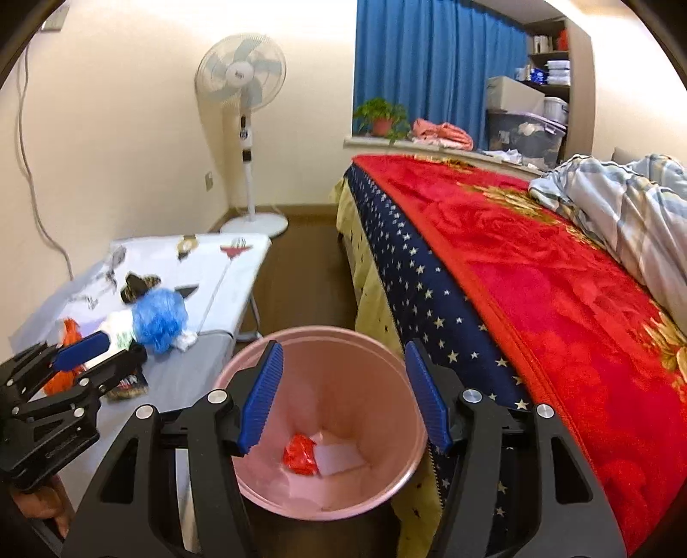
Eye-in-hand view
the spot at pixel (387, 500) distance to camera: 18 cm
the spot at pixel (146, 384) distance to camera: 25 cm
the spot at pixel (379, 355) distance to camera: 34 cm
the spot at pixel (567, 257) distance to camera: 29 cm
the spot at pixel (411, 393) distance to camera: 29 cm
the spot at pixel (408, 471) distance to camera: 20 cm
